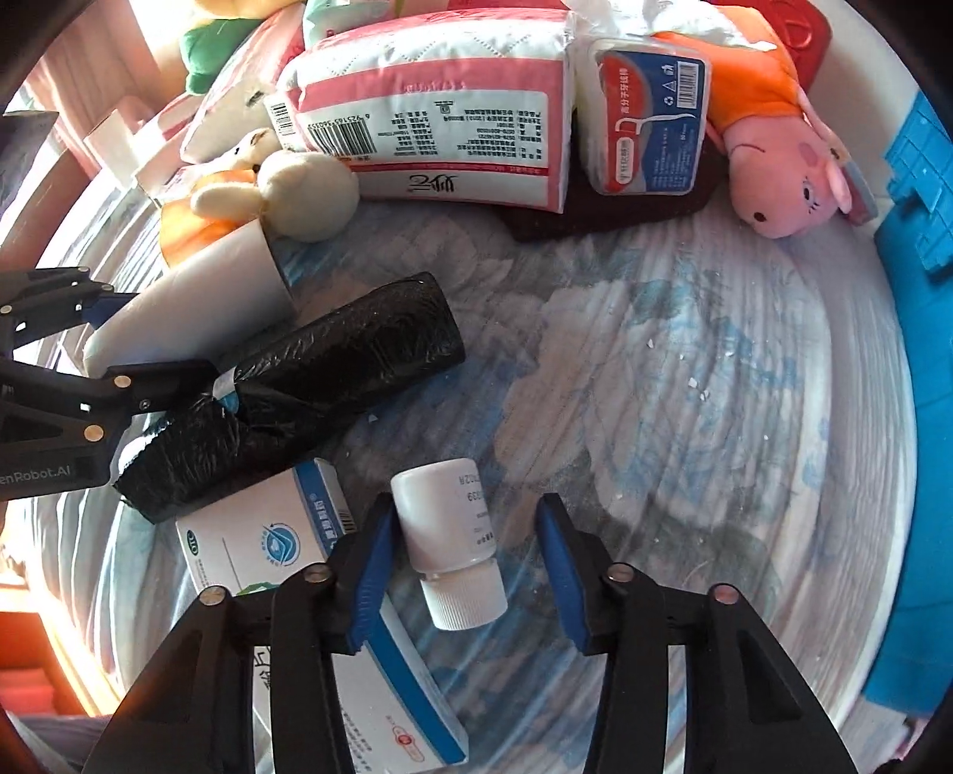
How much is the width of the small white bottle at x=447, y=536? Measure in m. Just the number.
0.026

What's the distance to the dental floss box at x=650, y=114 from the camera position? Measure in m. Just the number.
0.106

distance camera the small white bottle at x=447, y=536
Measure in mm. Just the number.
99

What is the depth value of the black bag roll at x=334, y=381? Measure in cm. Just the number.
11.3

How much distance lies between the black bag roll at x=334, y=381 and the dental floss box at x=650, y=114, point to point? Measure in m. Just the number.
0.170

